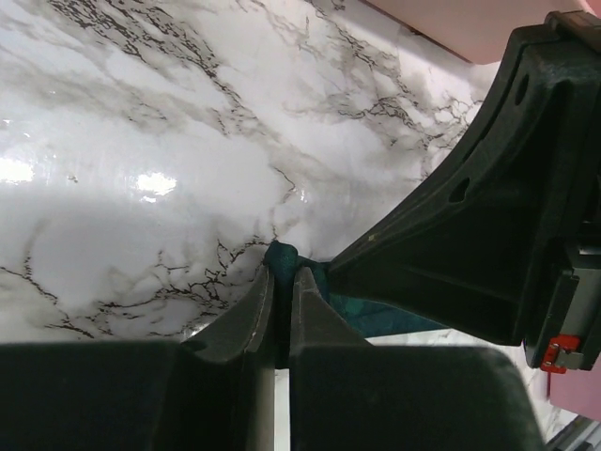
* **depth order the spot at 585,204 vs the spot at 369,298 - farther:** The spot at 369,298
* **depth to the spot at 514,152:** 3.8 in
* **farther one between the spot at 233,334 and the spot at 403,152:** The spot at 403,152
* **estimated depth of the spot at 8,267:** 4.4 in
* **the spot at 1,281 z distance from camera:** 4.4 in
* **est. distance the spot at 403,152 to the spot at 369,298:** 4.4 in
* **the spot at 233,334–the spot at 514,152 distance:** 3.3 in
* **distance from the spot at 1,281 to the spot at 585,204:** 6.6 in
